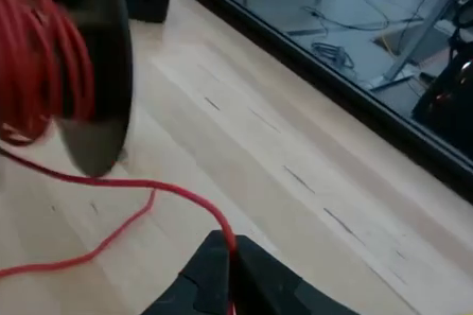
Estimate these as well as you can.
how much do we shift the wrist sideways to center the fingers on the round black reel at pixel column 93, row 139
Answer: 43 mm to the left.
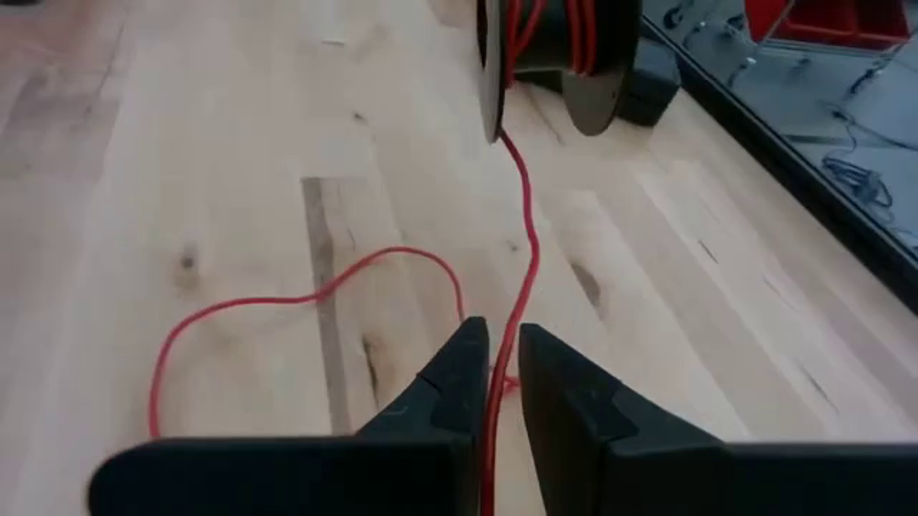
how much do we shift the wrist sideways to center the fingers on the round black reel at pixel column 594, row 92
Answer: 30 mm to the right.
